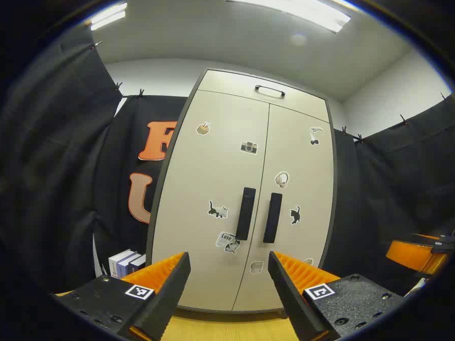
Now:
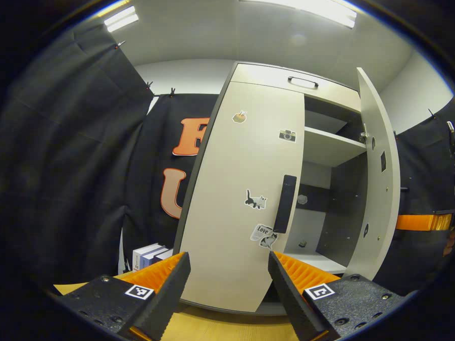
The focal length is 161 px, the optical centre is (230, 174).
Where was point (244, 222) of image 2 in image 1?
[208, 230]
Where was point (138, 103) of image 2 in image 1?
[106, 105]
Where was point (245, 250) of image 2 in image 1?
[212, 255]
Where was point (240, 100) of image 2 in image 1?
[205, 110]
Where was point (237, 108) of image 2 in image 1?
[202, 119]
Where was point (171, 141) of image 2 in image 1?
[137, 145]
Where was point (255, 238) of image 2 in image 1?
[220, 245]
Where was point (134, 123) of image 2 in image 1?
[101, 126]
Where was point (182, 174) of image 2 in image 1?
[148, 179]
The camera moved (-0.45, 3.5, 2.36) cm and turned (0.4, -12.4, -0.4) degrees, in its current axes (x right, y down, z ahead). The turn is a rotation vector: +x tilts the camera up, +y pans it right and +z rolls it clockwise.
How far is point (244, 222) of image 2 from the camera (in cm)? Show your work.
Same point in image 1: (208, 230)
Lens distortion: too large to triangulate
Estimated depth ≈ 36.4 cm
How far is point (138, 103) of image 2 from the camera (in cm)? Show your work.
Same point in image 1: (106, 105)
Lens distortion: too large to triangulate
Estimated depth ≈ 91.1 cm
